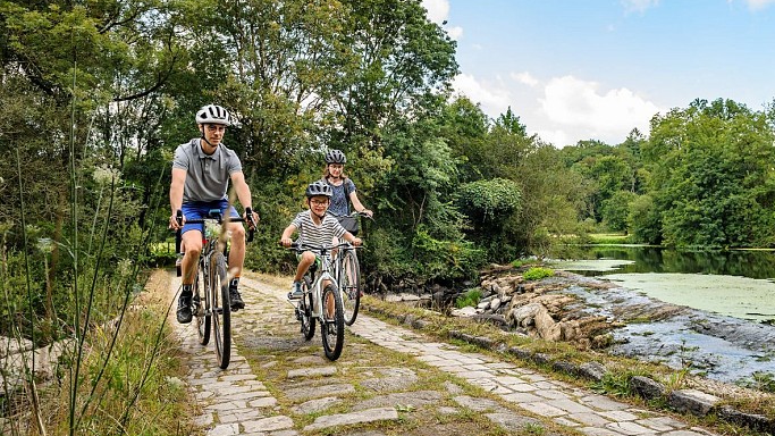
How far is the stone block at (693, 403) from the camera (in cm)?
399.2
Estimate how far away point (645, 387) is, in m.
4.37
